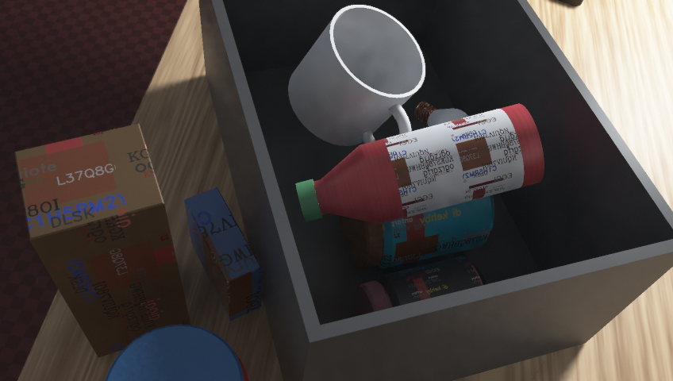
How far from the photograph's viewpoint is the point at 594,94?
0.727m

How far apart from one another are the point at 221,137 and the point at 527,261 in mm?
320

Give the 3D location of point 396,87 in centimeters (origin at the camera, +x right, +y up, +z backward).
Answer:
(5.4, 9.2, -56.7)

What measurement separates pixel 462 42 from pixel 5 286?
47.05 inches

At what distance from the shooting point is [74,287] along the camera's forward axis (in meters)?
0.403

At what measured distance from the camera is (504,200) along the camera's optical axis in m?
0.620

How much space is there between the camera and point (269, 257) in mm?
444

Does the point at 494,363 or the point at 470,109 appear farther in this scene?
the point at 470,109

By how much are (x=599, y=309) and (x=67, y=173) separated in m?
0.381

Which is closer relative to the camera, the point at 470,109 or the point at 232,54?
the point at 232,54

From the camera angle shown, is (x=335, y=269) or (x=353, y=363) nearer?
(x=353, y=363)

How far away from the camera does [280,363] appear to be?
0.499 meters

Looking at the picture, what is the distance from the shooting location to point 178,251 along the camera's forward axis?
558mm

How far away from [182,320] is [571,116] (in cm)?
34.7

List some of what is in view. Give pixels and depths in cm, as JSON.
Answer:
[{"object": "box", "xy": [104, 234], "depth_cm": 37.0}, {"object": "mug", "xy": [371, 62], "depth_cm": 58.3}, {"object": "bottle", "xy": [430, 168], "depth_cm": 44.3}]

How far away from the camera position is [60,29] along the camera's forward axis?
186.0 centimetres

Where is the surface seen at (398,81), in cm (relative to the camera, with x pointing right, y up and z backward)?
(5.6, 9.8, -56.4)

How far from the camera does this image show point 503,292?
0.375m
